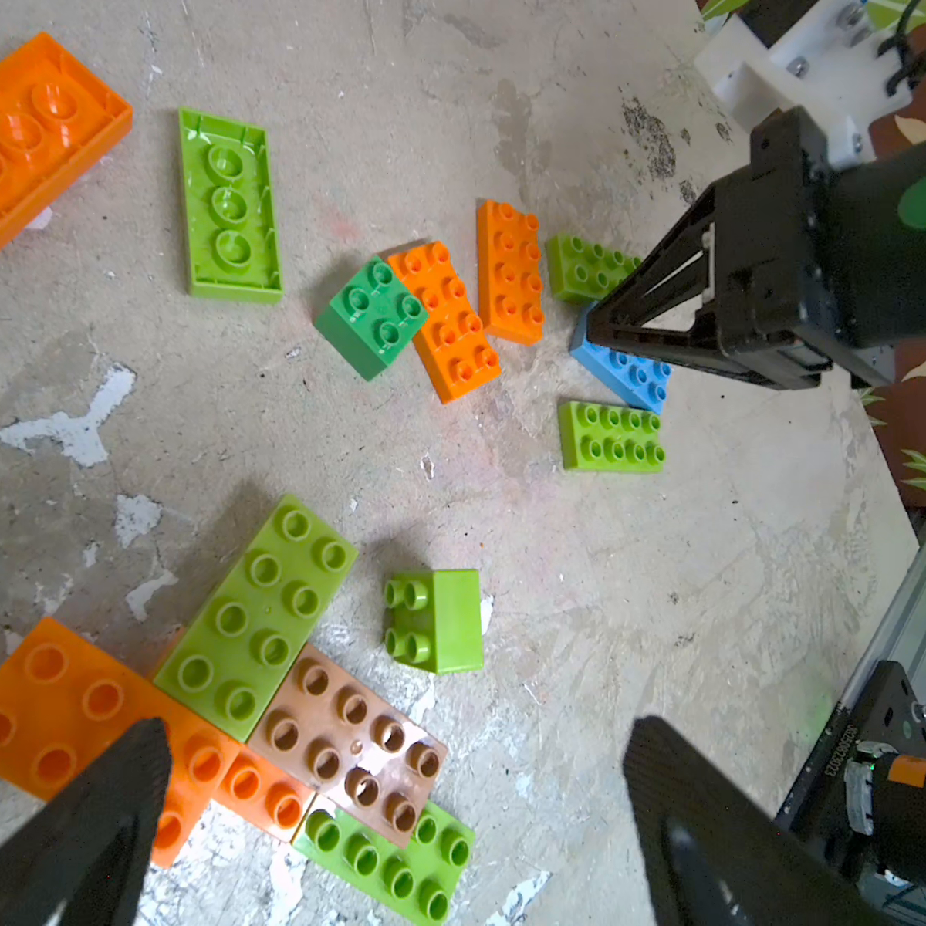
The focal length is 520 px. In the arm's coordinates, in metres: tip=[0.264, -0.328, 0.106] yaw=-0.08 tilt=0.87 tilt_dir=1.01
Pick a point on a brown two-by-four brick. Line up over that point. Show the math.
Brown two-by-four brick: pixel (346, 742)
Spot straight below the gripper: (287, 692)
Error right in the picture ≈ 0.020 m
Error up in the picture ≈ -0.015 m
Picture right, in the arm's axes = (cos(yaw), sin(yaw)) = (cos(-0.08), sin(-0.08)) = (0.997, -0.080)
Picture up, in the arm's axes = (-sin(yaw), cos(yaw)) = (0.080, 0.997)
Move = error right × picture right + error up × picture up = 0.020 × (0.997, -0.080) + (-0.015) × (0.080, 0.997) = (0.019, -0.017) m
Goal = tip + move = (0.264, -0.328) + (0.019, -0.017) = (0.283, -0.345) m
Length of the move = √(0.019² + (-0.017)²) = 0.025 m
Lined up before moving (within 0.02 m)? 0.025 ≥ 0.02, so no
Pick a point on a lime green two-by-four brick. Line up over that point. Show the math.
Lime green two-by-four brick: pixel (261, 617)
Spot straight below the gripper: (287, 692)
Error right in the picture ≈ -0.010 m
Error up in the picture ≈ 0.020 m
Picture right, in the arm's axes = (cos(yaw), sin(yaw)) = (cos(-0.08), sin(-0.08)) = (0.997, -0.080)
Picture up, in the arm's axes = (-sin(yaw), cos(yaw)) = (0.080, 0.997)
Move = error right × picture right + error up × picture up = -0.010 × (0.997, -0.080) + 0.020 × (0.080, 0.997) = (-0.008, 0.021) m
Goal = tip + move = (0.264, -0.328) + (-0.008, 0.021) = (0.256, -0.307) m
Length of the move = √((-0.008)² + 0.021²) = 0.022 m
Lined up before moving (within 0.02 m)? 0.022 ≥ 0.02, so no
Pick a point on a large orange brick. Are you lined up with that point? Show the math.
Large orange brick: pixel (57, 707)
Spot straight below the gripper: (287, 692)
Error right in the picture ≈ -0.060 m
Error up in the picture ≈ 0.001 m
Picture right, in the arm's axes = (cos(yaw), sin(yaw)) = (cos(-0.08), sin(-0.08)) = (0.997, -0.080)
Picture up, in the arm's axes = (-sin(yaw), cos(yaw)) = (0.080, 0.997)
Move = error right × picture right + error up × picture up = -0.060 × (0.997, -0.080) + 0.001 × (0.080, 0.997) = (-0.060, 0.006) m
Goal = tip + move = (0.264, -0.328) + (-0.060, 0.006) = (0.204, -0.322) m
Length of the move = √((-0.060)² + 0.006²) = 0.060 m
Lined up (within 0.02 m)? 0.060 ≥ 0.02, so no
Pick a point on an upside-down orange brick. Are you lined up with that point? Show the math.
Upside-down orange brick: pixel (5, 140)
Spot straight below the gripper: (287, 692)
Error right in the picture ≈ -0.095 m
Error up in the picture ≈ 0.151 m
Picture right, in the arm's axes = (cos(yaw), sin(yaw)) = (cos(-0.08), sin(-0.08)) = (0.997, -0.080)
Picture up, in the arm's axes = (-sin(yaw), cos(yaw)) = (0.080, 0.997)
Move = error right × picture right + error up × picture up = -0.095 × (0.997, -0.080) + 0.151 × (0.080, 0.997) = (-0.083, 0.158) m
Goal = tip + move = (0.264, -0.328) + (-0.083, 0.158) = (0.181, -0.170) m
Length of the move = √((-0.083)² + 0.158²) = 0.178 m
Lined up (within 0.02 m)? 0.178 ≥ 0.02, so no
